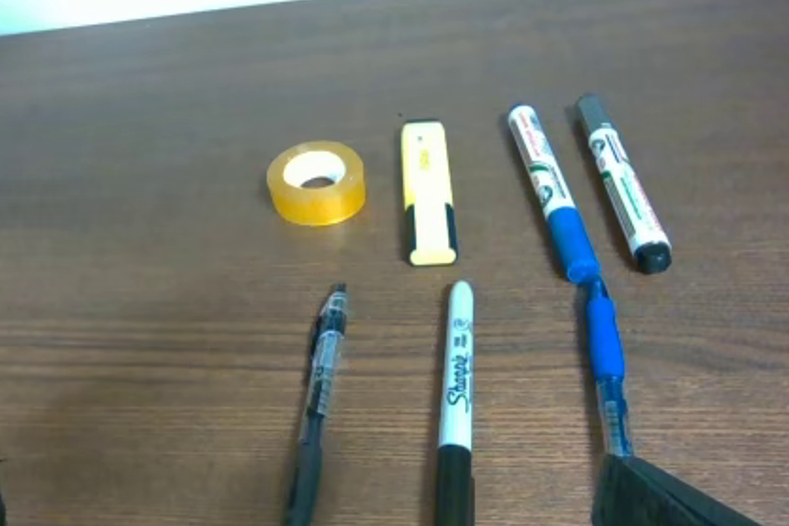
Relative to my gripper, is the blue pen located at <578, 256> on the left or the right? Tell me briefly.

Right, that's it.

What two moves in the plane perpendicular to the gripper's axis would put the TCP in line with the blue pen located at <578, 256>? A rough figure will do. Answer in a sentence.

The gripper should go 13 centimetres to the right and 4 centimetres down.

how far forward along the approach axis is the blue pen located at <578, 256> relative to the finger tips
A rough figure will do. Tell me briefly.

Close to 19 centimetres.

